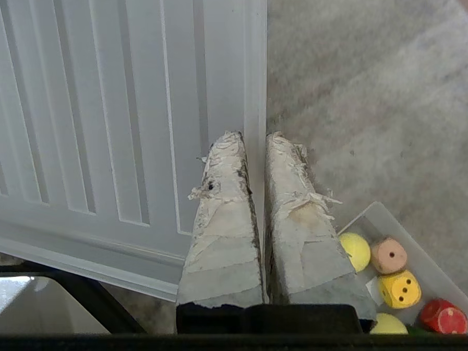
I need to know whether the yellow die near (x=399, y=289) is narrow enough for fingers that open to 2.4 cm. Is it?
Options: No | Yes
No
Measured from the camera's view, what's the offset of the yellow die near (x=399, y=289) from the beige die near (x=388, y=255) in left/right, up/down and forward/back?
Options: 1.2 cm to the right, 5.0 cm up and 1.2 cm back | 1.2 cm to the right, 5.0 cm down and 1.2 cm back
1.2 cm to the right, 5.0 cm down and 1.2 cm back
